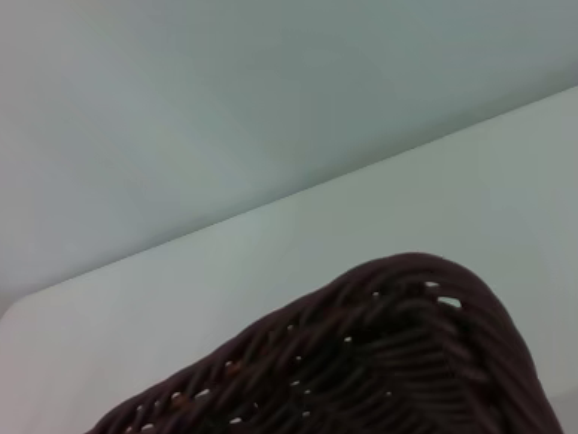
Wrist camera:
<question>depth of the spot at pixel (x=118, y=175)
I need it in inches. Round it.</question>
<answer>Roughly 23 inches</answer>
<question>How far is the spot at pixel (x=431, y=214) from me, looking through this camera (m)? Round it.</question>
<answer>Roughly 0.47 metres</answer>
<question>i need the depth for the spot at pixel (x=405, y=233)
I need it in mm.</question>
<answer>Roughly 472 millimetres</answer>
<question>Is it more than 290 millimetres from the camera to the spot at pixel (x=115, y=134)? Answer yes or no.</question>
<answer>Yes</answer>
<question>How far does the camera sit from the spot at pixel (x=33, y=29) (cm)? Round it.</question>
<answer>Roughly 50 centimetres</answer>
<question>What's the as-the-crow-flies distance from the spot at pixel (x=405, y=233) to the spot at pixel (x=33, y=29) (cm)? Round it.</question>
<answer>Roughly 23 centimetres</answer>
